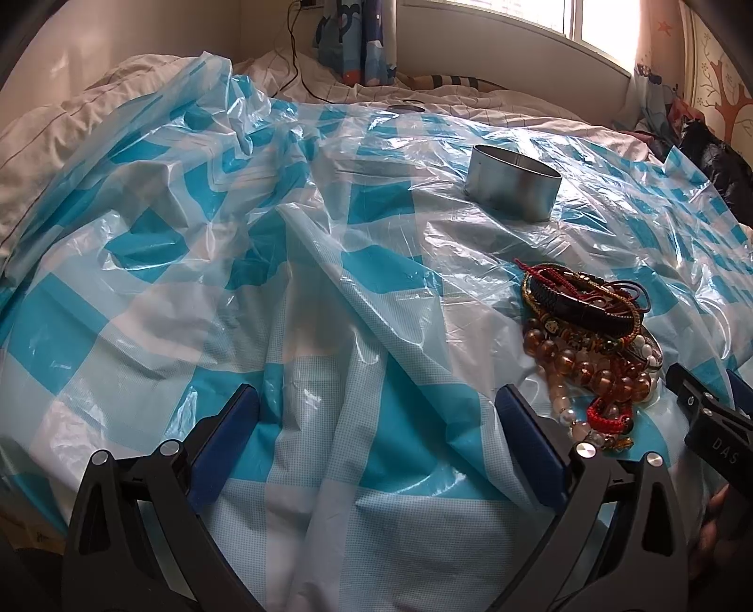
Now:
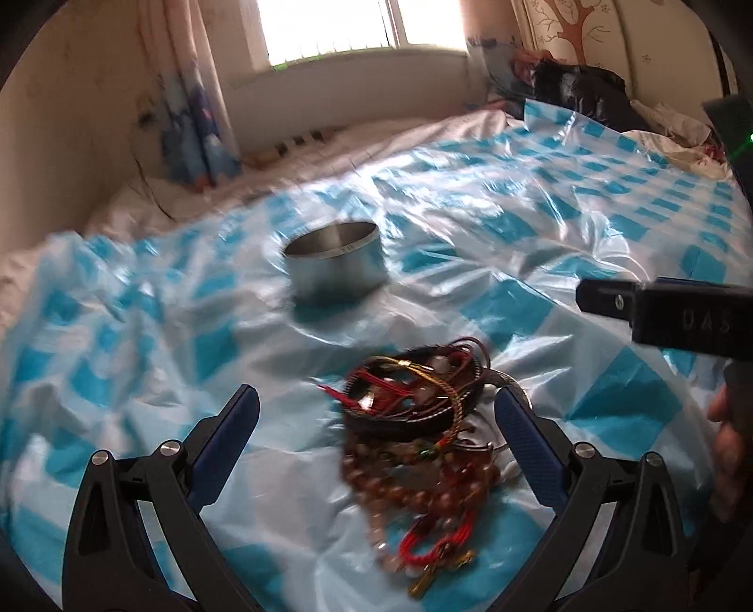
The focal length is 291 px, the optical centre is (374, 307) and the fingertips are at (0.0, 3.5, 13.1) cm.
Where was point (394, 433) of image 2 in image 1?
[586, 321]
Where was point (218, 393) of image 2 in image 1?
[386, 235]
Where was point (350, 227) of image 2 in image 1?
[531, 161]
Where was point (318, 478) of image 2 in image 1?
[510, 340]
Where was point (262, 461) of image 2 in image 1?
[461, 307]
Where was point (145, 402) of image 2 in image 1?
[301, 209]
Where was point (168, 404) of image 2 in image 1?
[320, 225]
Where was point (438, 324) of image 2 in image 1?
[597, 269]
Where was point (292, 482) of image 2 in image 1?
[489, 336]
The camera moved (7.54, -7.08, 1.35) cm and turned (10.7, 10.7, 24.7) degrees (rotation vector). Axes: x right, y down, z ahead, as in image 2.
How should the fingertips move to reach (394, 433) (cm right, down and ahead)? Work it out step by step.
Same point in image 1: (586, 321)
Lens distortion: too large to triangulate
Depth ~ 12.7 cm
Right of the camera ~ 0.9 cm
Down from the camera ~ 5.9 cm
Offset = (right, down, depth) - fingertips = (0.9, 5.9, 12.7) - (0.0, 3.5, 13.1) = (0.9, 2.4, -0.4) cm
Between the fingers? no
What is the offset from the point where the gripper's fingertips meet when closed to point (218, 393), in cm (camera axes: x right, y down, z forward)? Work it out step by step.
Same point in image 1: (386, 235)
Lens distortion: too large to triangulate
Depth ~ 19.5 cm
Right of the camera ~ -12.1 cm
Down from the camera ~ 6.7 cm
Offset = (right, down, depth) - fingertips = (-12.1, 6.7, 19.5) - (0.0, 3.5, 13.1) = (-12.1, 3.2, 6.4) cm
Between the fingers? no
